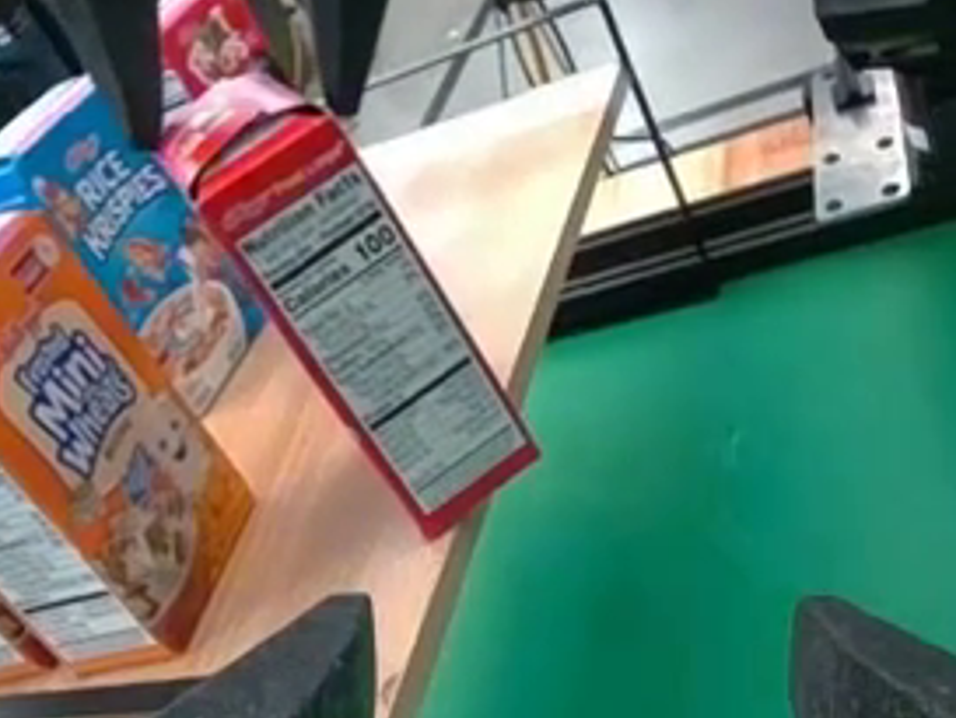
Since the blue cereal box at (x=64, y=169) won't move, the red box at (x=257, y=155) must go to the left in the image to meet it.
the blue cereal box at (x=64, y=169) is the destination; in depth from the camera, the red box at (x=257, y=155) goes farther
